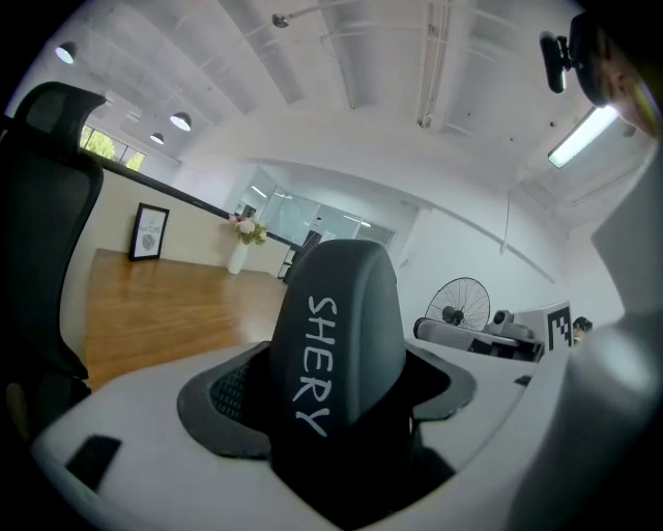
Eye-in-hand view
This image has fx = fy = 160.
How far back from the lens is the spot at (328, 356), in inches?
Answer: 3.2in
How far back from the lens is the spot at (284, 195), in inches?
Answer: 169.7in
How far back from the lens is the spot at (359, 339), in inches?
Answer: 3.2in
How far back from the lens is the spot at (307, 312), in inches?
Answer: 3.7in
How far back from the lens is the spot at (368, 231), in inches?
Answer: 150.7in
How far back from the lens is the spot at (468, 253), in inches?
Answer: 56.3in
